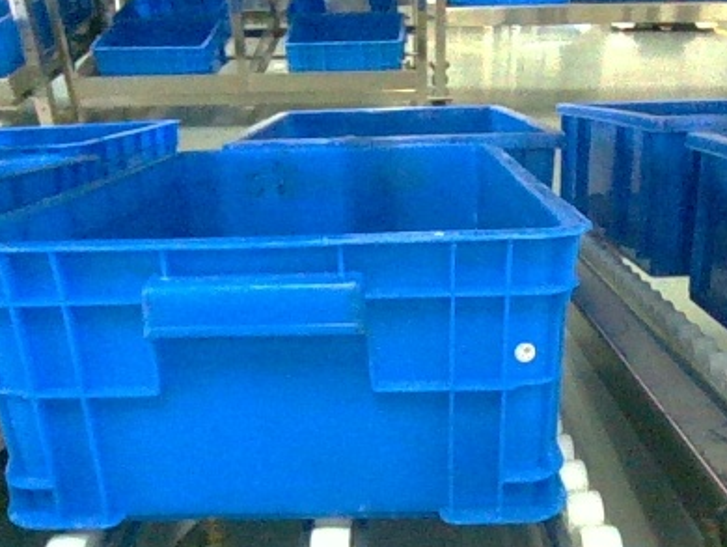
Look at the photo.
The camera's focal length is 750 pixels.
The side-to-side move that centers the gripper on the handle is 6.9 cm left.
Projected onto the approach axis, the distance from the fingertips to the handle comes to 23.9 cm.
